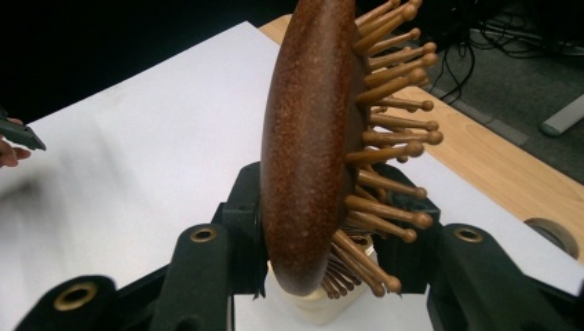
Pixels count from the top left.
> What's the length of the vector from the hairbrush located at (310, 145) to the spot at (105, 90) in m?
Just about 0.535 m.
> What's the camera's distance to the spot at (105, 90) in m?
0.483 m from the camera.
> So which is further, the hairbrush located at (310, 145) or the spot at (518, 207)?
The farther one is the spot at (518, 207).
> Estimate depth: the spot at (557, 117). Report lengths in m.
Roughly 1.144 m from the viewpoint.
> Work out how far the spot at (559, 268) is from the camera's viewpoint. Report lengths in m.
It's 0.260 m away.
